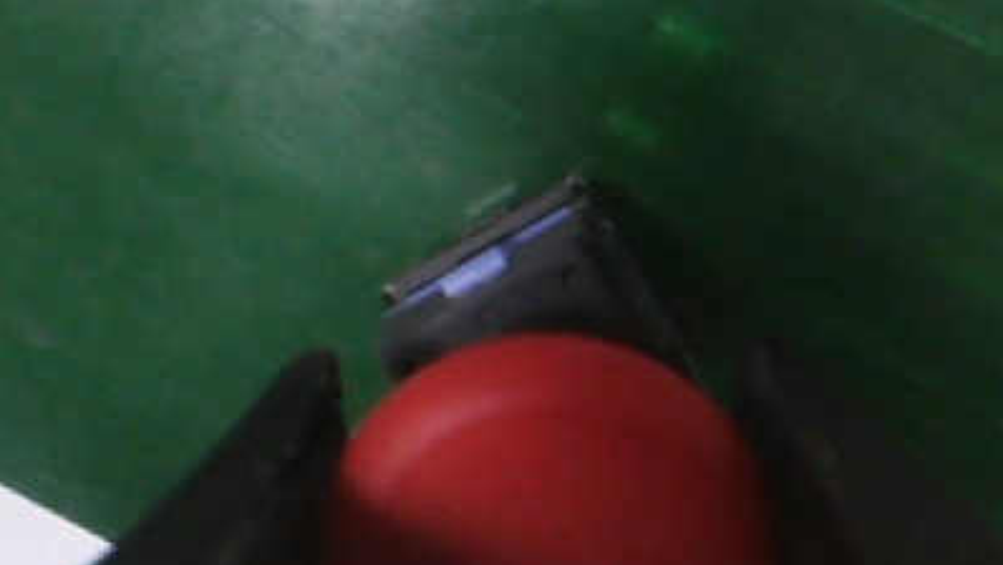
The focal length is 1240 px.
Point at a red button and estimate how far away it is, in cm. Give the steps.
Location: (550, 528)
Endpoints: (328, 537), (767, 537)
Size in the image = 767 - 328 = 439 px
True size ~ 3.3 cm
Depth = focal length * true size / size in the image = 1240 * 3.3 / 439 = 9.3 cm
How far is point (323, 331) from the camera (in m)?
0.175
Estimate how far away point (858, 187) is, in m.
0.171
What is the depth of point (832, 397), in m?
0.101
